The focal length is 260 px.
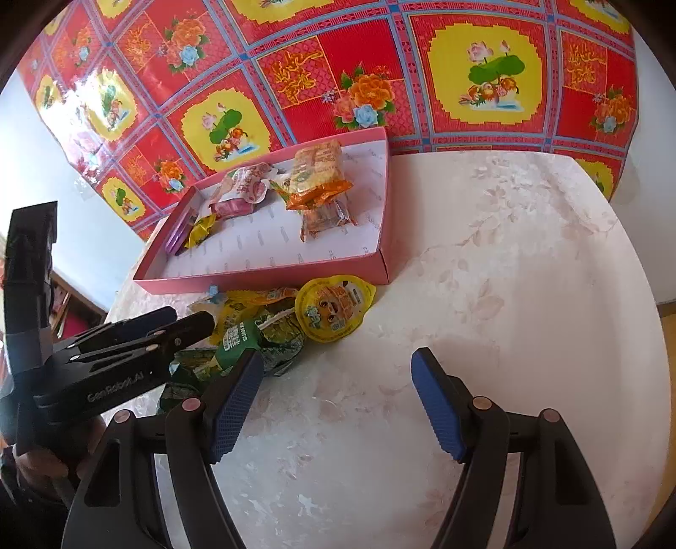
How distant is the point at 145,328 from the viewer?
0.162m

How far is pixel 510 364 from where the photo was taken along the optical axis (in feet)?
0.359

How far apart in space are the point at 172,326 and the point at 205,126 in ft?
0.802

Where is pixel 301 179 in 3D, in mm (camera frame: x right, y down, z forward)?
(-27, -75, 177)

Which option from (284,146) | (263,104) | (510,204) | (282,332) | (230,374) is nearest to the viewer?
(230,374)

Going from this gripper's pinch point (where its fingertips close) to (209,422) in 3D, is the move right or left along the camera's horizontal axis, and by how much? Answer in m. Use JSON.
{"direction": "left", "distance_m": 0.041}

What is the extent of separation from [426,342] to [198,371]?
0.137m

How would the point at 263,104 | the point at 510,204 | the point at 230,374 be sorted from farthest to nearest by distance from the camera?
the point at 263,104
the point at 510,204
the point at 230,374

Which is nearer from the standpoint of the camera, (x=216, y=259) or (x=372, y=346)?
(x=372, y=346)

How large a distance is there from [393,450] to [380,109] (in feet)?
0.895

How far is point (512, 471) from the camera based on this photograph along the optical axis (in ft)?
0.258

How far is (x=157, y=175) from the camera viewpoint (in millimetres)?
300

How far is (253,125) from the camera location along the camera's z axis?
239 mm

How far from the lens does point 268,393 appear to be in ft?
0.477

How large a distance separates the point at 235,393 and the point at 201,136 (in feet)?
1.013

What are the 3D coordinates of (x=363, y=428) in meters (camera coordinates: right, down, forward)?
(0.013, 0.075, 0.119)

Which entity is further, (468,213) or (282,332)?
(468,213)

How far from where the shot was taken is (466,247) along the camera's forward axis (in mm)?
157

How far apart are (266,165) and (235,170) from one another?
3.9 cm

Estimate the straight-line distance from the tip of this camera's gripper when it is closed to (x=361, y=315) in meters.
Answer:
0.033

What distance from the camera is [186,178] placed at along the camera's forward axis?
12.20 inches

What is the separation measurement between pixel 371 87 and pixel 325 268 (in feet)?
0.601

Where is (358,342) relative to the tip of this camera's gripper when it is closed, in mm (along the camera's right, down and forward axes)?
(10, -2, 18)

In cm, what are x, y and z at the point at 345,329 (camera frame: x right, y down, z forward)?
(0.4, 2.6, 14.8)

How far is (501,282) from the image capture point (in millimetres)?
135

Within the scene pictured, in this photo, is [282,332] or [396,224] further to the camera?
[396,224]

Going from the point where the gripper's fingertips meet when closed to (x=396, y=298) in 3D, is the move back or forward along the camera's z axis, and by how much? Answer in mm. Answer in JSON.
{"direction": "forward", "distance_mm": 26}
